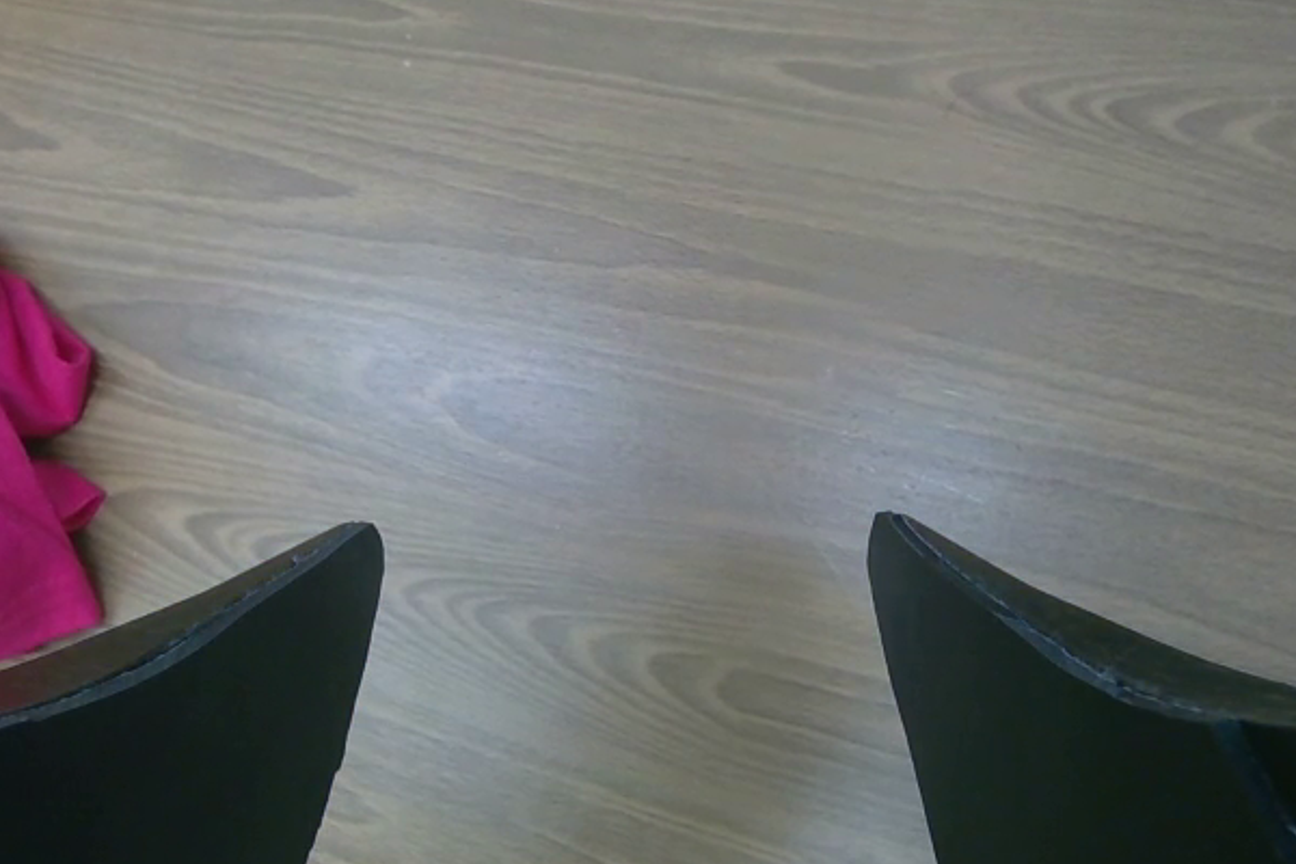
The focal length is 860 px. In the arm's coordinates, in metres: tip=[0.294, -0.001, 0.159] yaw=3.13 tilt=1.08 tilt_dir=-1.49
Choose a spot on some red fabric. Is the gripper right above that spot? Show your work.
Red fabric: pixel (27, 595)
Going straight down, the gripper lands at: (705, 565)
Offset right in the picture ≈ -0.233 m
Offset up in the picture ≈ -0.009 m
Picture right, in the arm's axes = (cos(yaw), sin(yaw)) = (cos(3.13), sin(3.13)) = (-1.000, 0.012)
Picture up, in the arm's axes = (-sin(yaw), cos(yaw)) = (-0.012, -1.000)
Move = offset right * picture right + offset up * picture up = -0.233 * (-1.000, 0.012) + (-0.009) * (-0.012, -1.000) = (0.233, 0.006) m
Goal = tip + move = (0.294, -0.001) + (0.233, 0.006) = (0.527, 0.005) m
Distance to move = sqrt(0.233^2 + 0.006^2) = 0.233 m
Lined up (within 0.02 m)? 0.233 >= 0.02, so no
